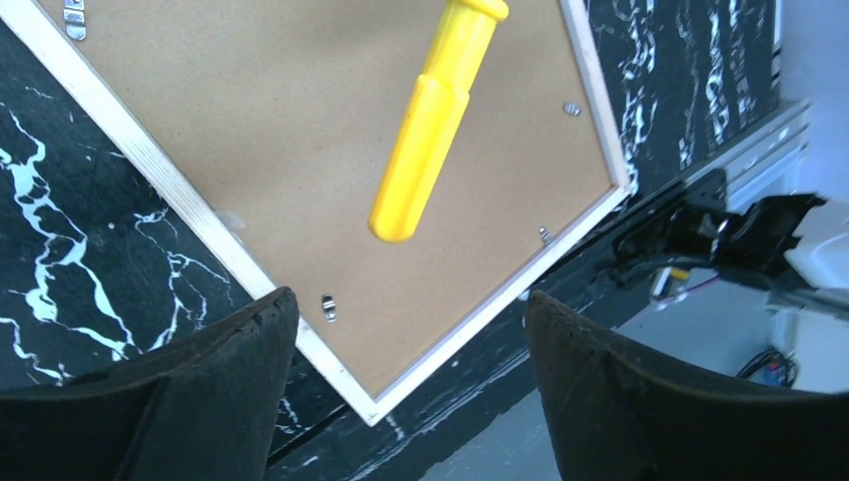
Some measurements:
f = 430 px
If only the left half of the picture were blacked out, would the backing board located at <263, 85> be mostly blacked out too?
Yes

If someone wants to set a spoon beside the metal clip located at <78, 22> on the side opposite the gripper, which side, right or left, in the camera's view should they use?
Left

